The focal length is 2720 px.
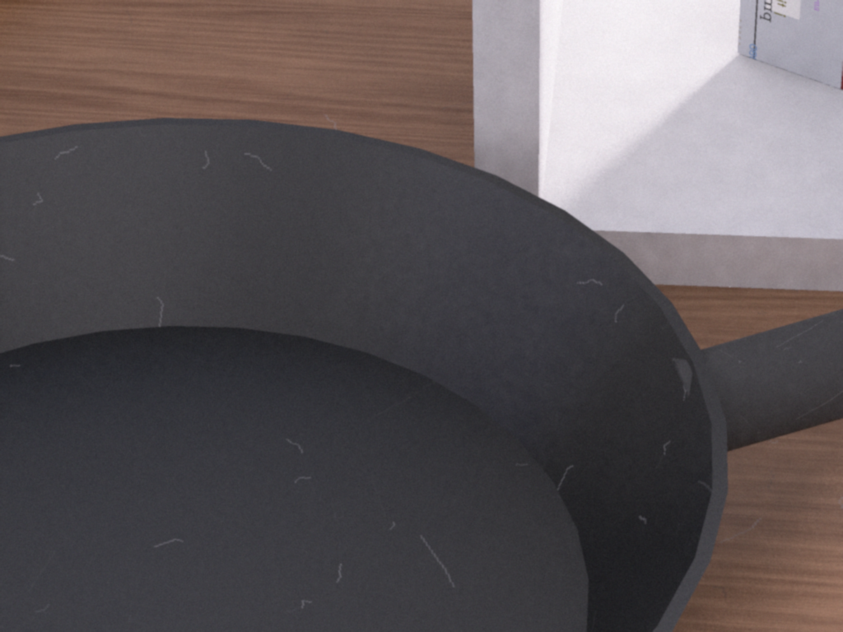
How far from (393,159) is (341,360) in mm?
48

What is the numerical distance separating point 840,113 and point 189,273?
0.17 meters

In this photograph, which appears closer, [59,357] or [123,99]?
[59,357]

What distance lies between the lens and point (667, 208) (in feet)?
2.16

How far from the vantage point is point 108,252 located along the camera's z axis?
64.0 centimetres

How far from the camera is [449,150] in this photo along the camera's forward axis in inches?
27.91

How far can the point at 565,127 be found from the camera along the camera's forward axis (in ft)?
2.26

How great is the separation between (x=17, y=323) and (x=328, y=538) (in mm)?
104

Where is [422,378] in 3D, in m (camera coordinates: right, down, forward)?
(0.000, 0.014, 0.624)

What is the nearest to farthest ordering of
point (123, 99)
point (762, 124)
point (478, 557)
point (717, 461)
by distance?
point (717, 461)
point (478, 557)
point (762, 124)
point (123, 99)

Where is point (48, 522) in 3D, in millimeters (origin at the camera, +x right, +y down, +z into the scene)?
(-80, 45, 586)

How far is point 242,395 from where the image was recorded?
24.44 inches

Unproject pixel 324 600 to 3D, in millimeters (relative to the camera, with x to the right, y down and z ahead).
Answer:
(-20, 59, 565)

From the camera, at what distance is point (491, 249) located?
61.4cm

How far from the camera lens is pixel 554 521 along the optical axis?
0.58 metres

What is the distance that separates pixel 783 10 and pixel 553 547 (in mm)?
188

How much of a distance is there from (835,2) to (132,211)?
18.7 centimetres

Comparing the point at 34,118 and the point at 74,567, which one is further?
the point at 34,118

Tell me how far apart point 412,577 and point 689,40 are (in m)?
0.21

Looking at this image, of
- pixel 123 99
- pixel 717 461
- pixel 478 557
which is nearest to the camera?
pixel 717 461

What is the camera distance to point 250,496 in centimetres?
59.2

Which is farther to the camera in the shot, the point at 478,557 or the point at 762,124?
the point at 762,124

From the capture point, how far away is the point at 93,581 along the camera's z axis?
0.57 metres
